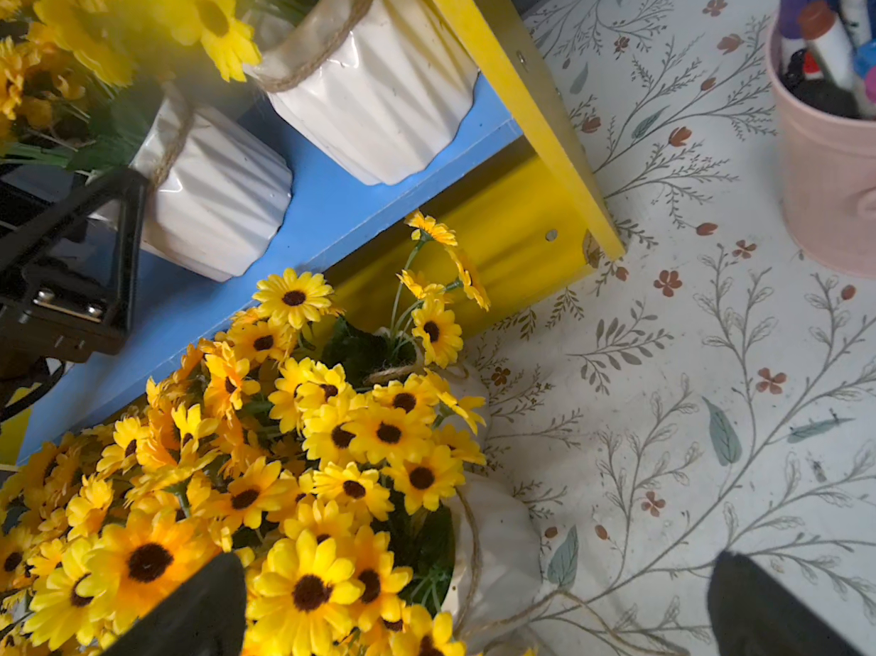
Input: Is 30 cm of forward travel too little to carry the fingertips to the point where they line up with the sunflower pot at pixel (366, 77)?
A. No B. Yes
Output: A
Input: Which is farther from the tips of the gripper's fingers, the blue board at pixel (342, 209) or the twine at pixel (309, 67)?
A. the blue board B. the twine
Output: A
Input: Does the white pot at pixel (219, 198) lie within 10 cm of the gripper's fingertips in a direct line?
A. No B. Yes
Output: A
Input: which direction should the gripper slide sideways so it gets closer to the sunflower pot at pixel (366, 77)?
A. right B. left
Output: B
